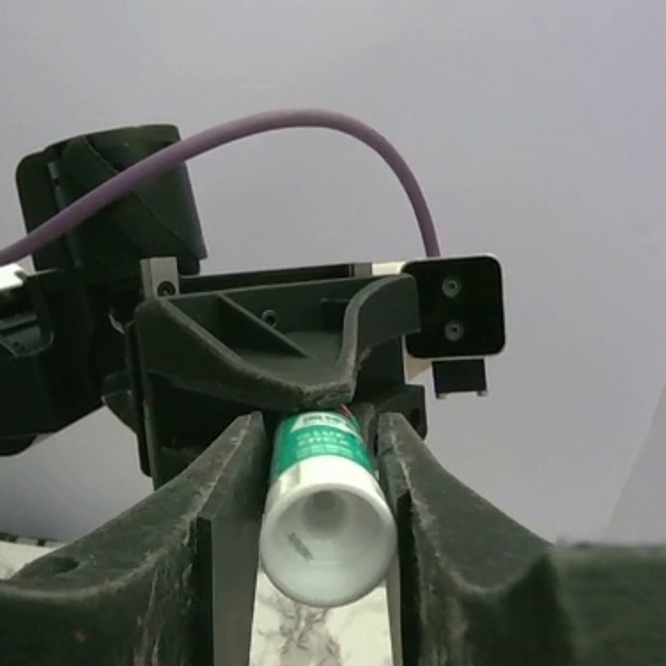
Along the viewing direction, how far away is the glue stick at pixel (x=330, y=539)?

From the viewpoint of this photo, the glue stick at pixel (x=330, y=539) is 11 cm away.

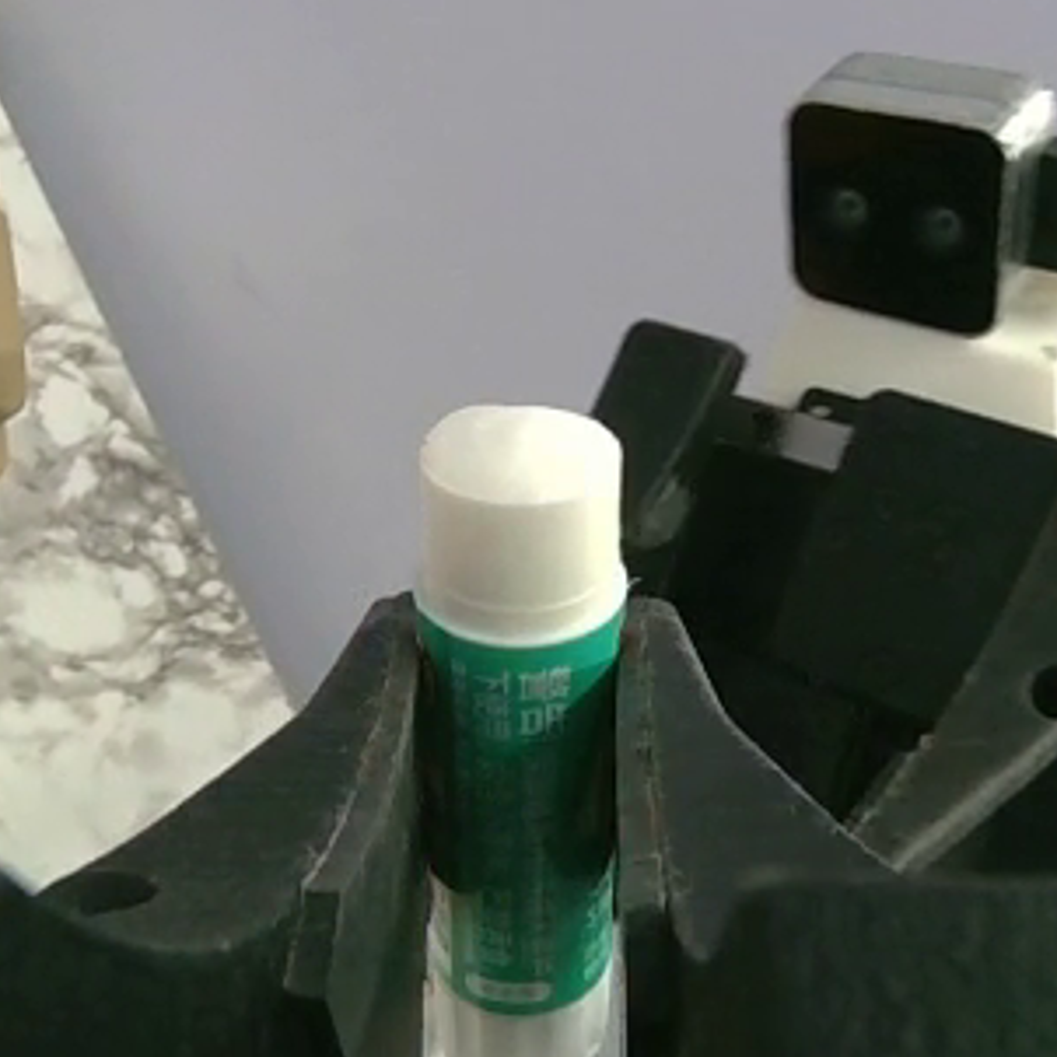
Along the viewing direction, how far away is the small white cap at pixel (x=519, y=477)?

From the viewpoint of this photo, the small white cap at pixel (x=519, y=477) is 12 cm away.

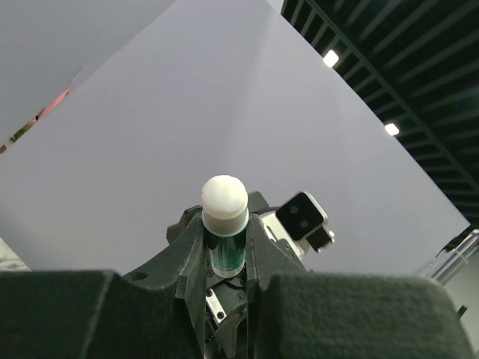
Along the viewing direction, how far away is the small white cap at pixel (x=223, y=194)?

From the viewpoint of this photo, the small white cap at pixel (x=223, y=194) is 11 cm away.

